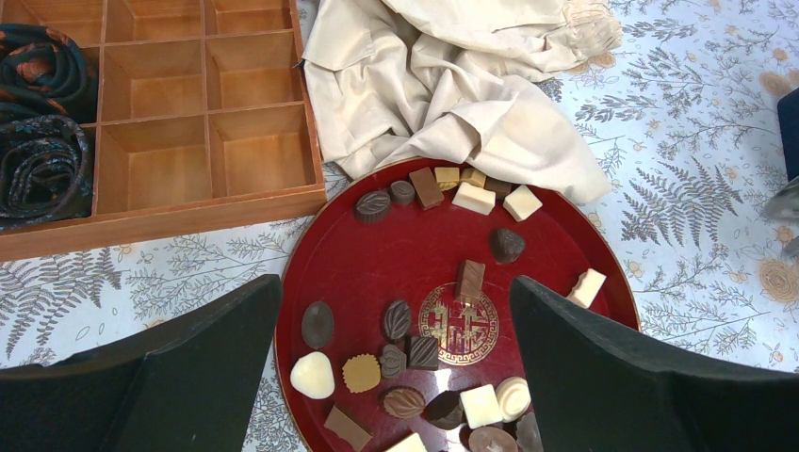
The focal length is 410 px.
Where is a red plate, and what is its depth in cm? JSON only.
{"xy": [362, 266], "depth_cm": 35.1}
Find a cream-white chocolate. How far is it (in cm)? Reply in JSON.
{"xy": [512, 390], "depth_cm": 31.8}
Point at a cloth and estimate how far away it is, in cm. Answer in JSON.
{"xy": [48, 75], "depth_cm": 31.7}
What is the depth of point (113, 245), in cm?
33.8
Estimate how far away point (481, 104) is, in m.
0.337
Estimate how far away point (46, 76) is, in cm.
31.5
